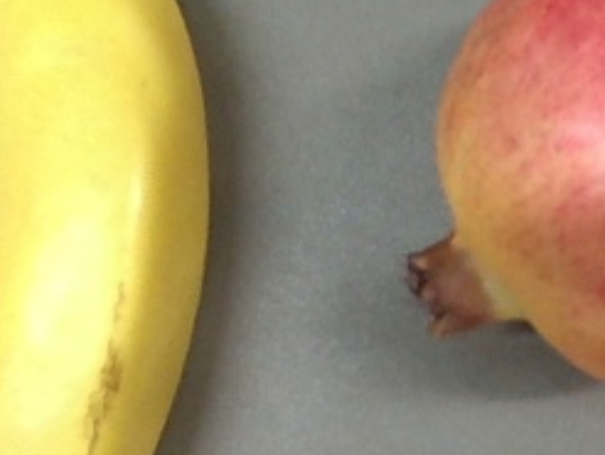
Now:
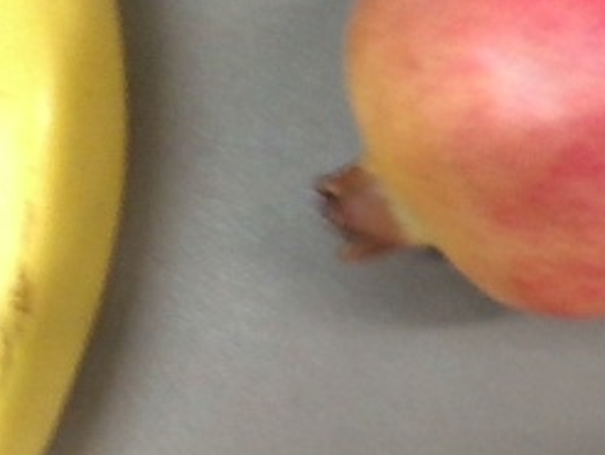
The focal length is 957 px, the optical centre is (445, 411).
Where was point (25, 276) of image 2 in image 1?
[115, 355]
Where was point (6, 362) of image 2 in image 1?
[93, 441]
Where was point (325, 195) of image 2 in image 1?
[414, 271]
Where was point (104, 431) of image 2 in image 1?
out of view
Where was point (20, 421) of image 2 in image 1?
out of view
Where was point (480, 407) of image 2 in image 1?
out of view
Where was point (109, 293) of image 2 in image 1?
[189, 371]
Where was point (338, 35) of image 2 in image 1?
[417, 115]
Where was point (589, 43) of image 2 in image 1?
out of view
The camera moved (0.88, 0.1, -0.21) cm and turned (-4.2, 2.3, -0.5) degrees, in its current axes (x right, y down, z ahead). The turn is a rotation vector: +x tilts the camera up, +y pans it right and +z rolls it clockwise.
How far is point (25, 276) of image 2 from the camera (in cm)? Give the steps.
Match in image 1: (115, 355)
Lens distortion: small
Without the rotation = (115, 355) rotated by (4.2, -2.3, 0.5) degrees = (70, 280)
Parallax in x = 70 - 25 = 45 px
Pixels from centre = 70 - 445 = -375 px
Depth = (focal length * move right - pixels from centre * move ahead) / parallax = (957 * 0.88 - (-375) * (-0.21)) / 45 = (842.16 - 78.75) / 45 = 763.41 / 45 = 17.0 cm
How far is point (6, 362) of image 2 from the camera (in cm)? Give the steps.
Match in image 1: (93, 441)
Lens distortion: small
Without the rotation = (93, 441) rotated by (4.2, -2.3, 0.5) degrees = (49, 367)
Parallax in x = 49 - 6 = 43 px
Pixels from centre = 49 - 445 = -396 px
Depth = (focal length * move right - pixels from centre * move ahead) / parallax = (957 * 0.88 - (-396) * (-0.21)) / 43 = (842.16 - 83.16) / 43 = 759 / 43 = 17.7 cm
